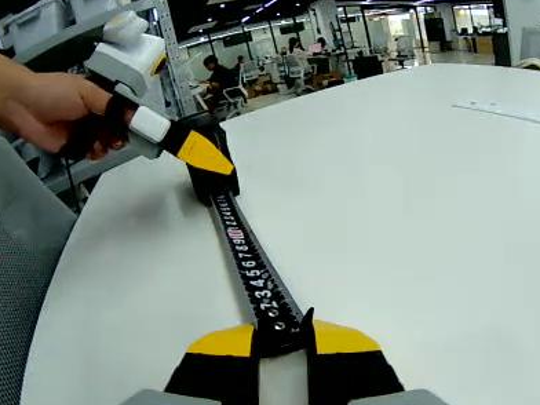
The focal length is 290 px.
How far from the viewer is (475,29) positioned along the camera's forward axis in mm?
4024

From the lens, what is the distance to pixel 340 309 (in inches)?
5.34

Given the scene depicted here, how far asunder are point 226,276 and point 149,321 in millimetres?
59

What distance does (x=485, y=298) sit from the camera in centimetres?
10.7

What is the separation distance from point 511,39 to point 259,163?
5184 mm

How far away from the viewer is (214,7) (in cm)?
473.5

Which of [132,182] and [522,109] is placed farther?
[132,182]

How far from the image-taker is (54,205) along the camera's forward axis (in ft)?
1.13

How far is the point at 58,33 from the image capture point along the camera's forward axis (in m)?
0.73

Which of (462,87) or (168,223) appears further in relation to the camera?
(462,87)

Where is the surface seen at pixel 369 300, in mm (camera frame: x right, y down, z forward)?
(49, 50, 134)

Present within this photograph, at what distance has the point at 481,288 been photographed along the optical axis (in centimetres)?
11.3

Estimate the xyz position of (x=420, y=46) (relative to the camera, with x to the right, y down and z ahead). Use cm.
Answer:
(296.1, -307.8, 461.1)

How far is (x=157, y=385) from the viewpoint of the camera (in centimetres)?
11.7

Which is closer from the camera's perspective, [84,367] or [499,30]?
[84,367]

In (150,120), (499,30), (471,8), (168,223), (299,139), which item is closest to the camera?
(150,120)

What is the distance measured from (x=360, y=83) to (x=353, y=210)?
0.65 m

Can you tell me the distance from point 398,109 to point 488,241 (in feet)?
1.12

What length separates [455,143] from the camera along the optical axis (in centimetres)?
25.9

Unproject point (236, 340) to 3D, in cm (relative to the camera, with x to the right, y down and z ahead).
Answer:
(-1.2, 4.8, 9.3)

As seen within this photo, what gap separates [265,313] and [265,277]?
2.9cm

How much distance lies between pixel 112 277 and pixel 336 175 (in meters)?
0.22

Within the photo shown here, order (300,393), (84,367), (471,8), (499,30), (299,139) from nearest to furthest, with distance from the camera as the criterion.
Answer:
(300,393) → (84,367) → (299,139) → (499,30) → (471,8)
